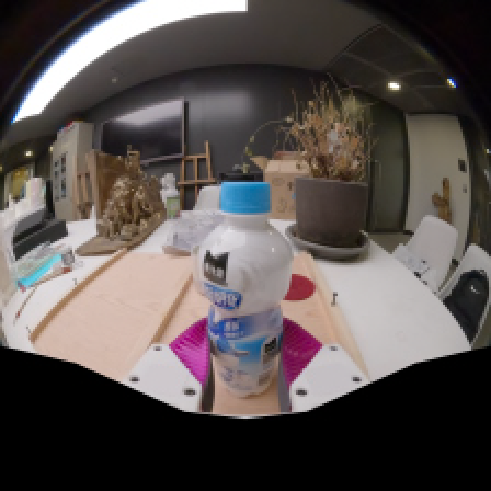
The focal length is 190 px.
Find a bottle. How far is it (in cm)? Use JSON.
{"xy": [244, 281], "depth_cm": 8.7}
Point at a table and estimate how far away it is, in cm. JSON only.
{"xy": [99, 307], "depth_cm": 27.3}
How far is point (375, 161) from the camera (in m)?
2.447
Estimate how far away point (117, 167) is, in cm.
67.3
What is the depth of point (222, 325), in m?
0.103
